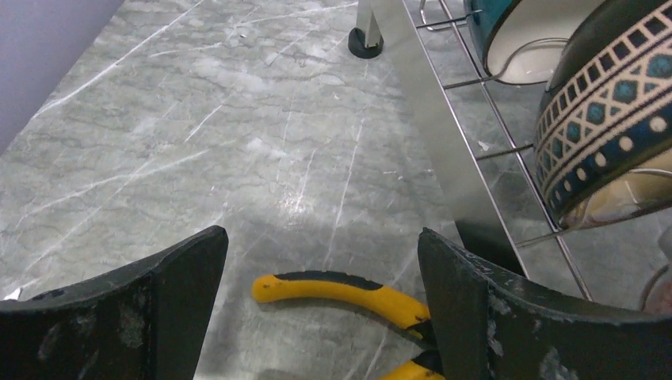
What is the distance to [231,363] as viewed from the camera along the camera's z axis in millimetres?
153

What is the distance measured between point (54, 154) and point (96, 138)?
0.023 metres

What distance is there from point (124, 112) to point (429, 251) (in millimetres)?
191

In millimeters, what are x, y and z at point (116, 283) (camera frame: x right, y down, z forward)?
(-53, 22, 82)

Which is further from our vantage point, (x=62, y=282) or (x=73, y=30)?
(x=73, y=30)

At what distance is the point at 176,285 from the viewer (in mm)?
102

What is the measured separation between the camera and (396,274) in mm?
171

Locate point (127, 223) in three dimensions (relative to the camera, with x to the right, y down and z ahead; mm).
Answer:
(-108, 16, 177)

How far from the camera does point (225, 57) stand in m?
0.221

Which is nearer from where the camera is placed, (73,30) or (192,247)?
(192,247)

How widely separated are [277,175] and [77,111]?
129mm

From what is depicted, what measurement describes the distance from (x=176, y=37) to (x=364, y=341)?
22.1 cm

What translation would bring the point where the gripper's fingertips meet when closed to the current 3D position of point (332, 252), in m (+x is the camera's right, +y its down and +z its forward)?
(0.005, 0.013, 0.025)

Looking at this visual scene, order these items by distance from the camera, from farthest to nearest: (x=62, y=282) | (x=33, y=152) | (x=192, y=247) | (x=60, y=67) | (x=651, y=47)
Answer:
1. (x=60, y=67)
2. (x=33, y=152)
3. (x=62, y=282)
4. (x=192, y=247)
5. (x=651, y=47)

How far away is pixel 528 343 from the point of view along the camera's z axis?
6.4 centimetres

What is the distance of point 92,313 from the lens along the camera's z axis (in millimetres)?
67

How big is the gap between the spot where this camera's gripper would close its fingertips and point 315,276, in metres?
0.022

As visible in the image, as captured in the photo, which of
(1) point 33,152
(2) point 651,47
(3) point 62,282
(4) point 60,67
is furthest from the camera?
(4) point 60,67

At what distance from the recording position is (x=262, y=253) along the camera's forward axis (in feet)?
0.567

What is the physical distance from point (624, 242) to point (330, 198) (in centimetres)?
15.8

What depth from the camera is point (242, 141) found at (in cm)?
19.7

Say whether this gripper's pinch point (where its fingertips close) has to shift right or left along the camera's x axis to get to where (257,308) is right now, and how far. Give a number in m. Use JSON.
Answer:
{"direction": "left", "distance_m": 0.031}

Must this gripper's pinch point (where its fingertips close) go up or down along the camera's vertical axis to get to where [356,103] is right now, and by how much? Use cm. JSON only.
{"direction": "up", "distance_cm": 7.2}

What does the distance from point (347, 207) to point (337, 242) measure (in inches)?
0.78

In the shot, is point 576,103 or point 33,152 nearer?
point 576,103

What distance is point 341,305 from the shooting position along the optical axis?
164mm

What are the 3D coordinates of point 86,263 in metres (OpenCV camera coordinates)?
(-0.124, 0.035, 0.168)
